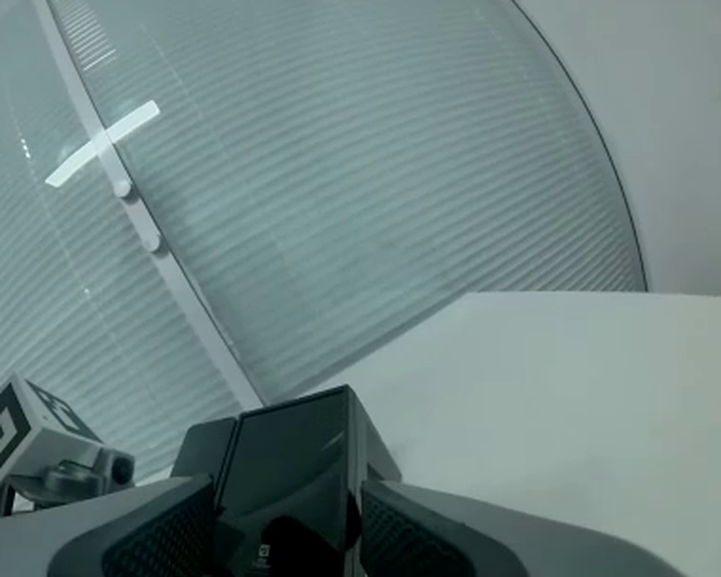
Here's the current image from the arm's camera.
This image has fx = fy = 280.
Q1. Which sits closer to the camera, point [411, 473] or point [542, 271], in this frame? Reply in plain English.
A1. That's point [411, 473].

Q2. Quick one: depth of point [139, 521] (cm)? Reply in plain English.
A2. Its depth is about 5 centimetres.

Q3. How far off is point [528, 358] from whoever took this picture (cm)? Reply in plain English.
A3. Point [528, 358] sits about 25 centimetres away.

Q4. Is point [294, 296] at less than 95 centimetres from the camera? Write 1 for yes and 0 for no.
A4. 1

Q5. How far does the camera sit from point [282, 299] (cm)? Reply in plain English.
A5. Its depth is about 45 centimetres.

Q6. Could you estimate how far point [57, 437] is from the camera (cm)? Reply in plain English.
A6. 8 centimetres.

